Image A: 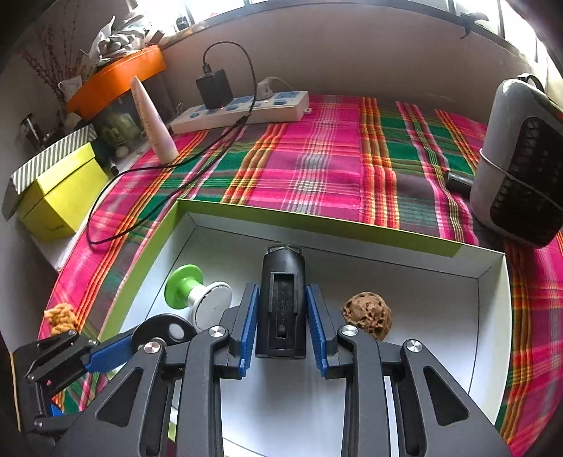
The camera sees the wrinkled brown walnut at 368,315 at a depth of 93 mm.
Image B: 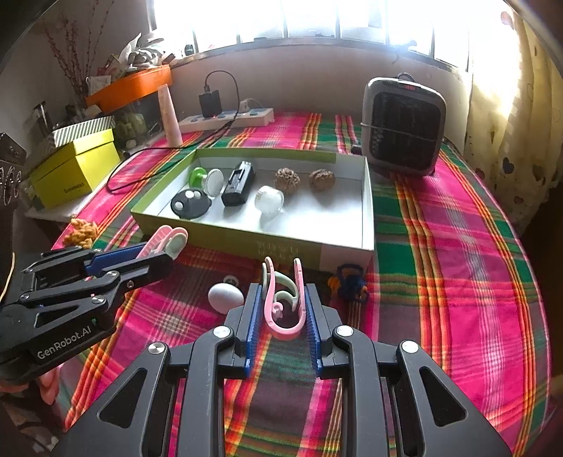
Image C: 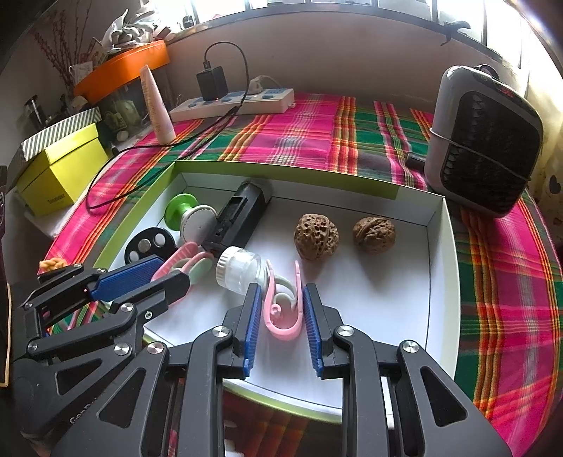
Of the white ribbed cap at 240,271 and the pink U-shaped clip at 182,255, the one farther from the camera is the pink U-shaped clip.
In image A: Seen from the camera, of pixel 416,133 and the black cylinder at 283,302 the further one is pixel 416,133.
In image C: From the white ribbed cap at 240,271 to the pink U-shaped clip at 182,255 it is 51 mm.
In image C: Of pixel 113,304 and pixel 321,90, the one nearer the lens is pixel 113,304.
